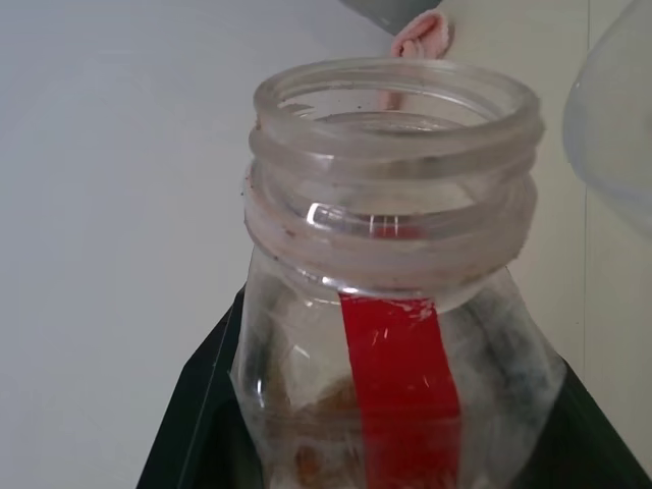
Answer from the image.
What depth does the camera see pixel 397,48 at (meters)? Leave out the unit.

0.666

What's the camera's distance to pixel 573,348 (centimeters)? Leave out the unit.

25.2

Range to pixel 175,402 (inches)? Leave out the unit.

2.4

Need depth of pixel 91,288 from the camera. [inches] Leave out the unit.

19.3

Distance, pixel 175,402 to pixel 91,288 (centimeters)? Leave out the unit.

50.5

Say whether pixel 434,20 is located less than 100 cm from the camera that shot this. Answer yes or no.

Yes.

